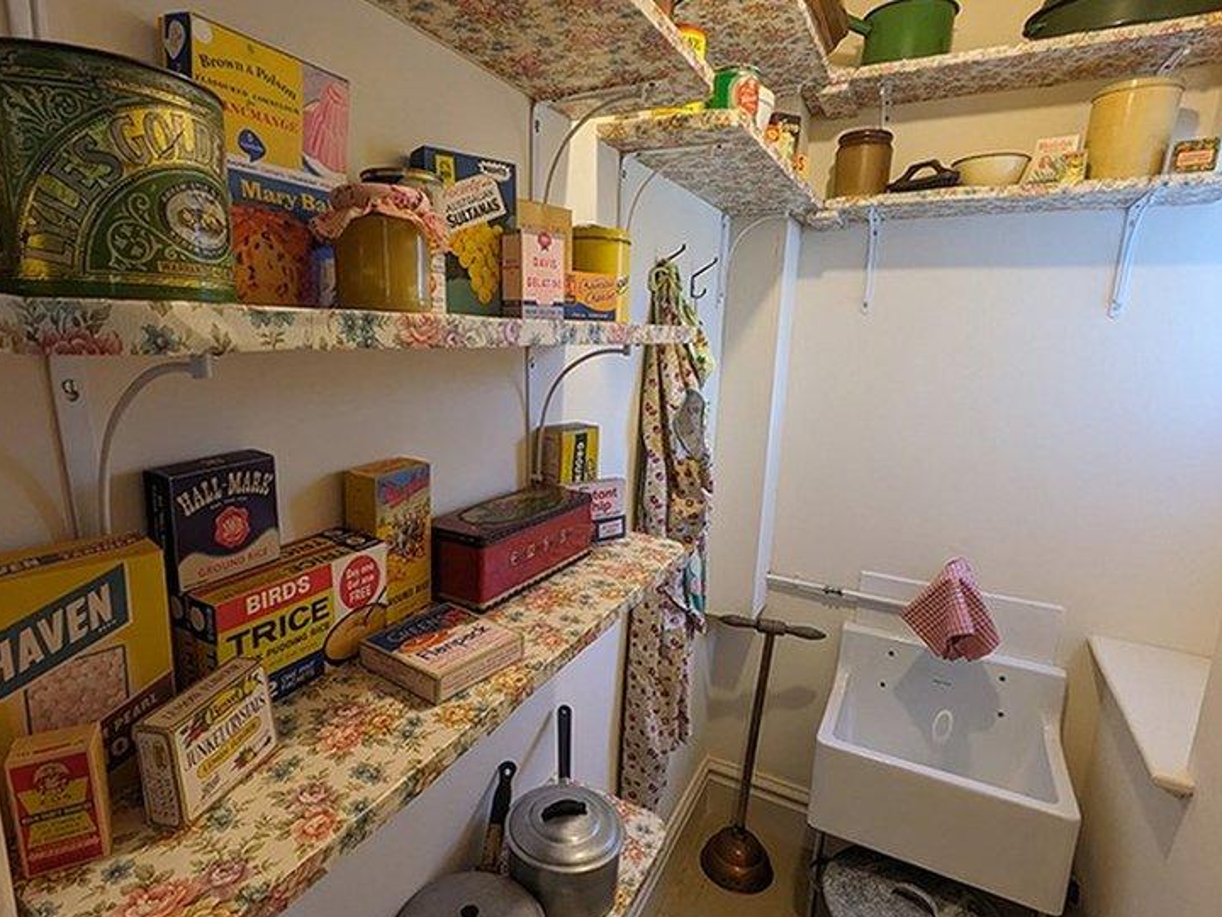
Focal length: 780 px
Query: how far away is the red tin box at [510, 544] from the camera in this shot
Answer in centimetres. Leave out the unit.
Result: 91.6
Query: Depth of the green decorative tin at [85, 174] from the viewer? Answer in centimetres. Leave out the unit.
Result: 45.3
